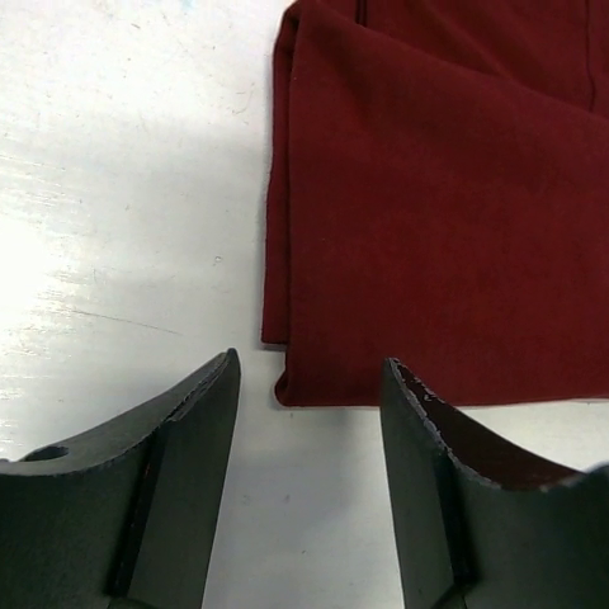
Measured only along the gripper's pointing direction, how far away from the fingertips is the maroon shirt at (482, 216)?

Roughly 3.2 inches.

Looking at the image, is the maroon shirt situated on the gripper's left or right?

Right.

